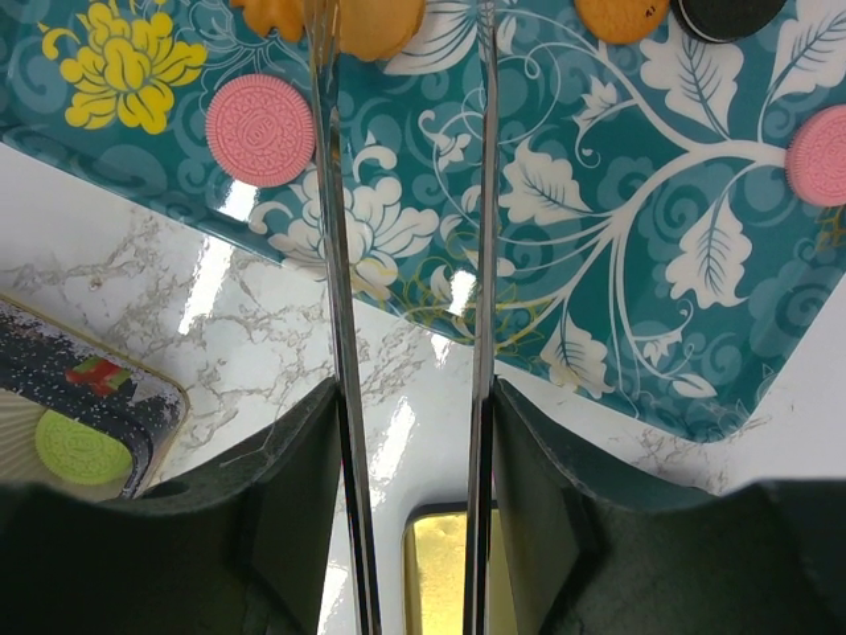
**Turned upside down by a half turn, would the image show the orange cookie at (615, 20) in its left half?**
yes

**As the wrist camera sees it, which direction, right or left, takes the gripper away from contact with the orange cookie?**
left

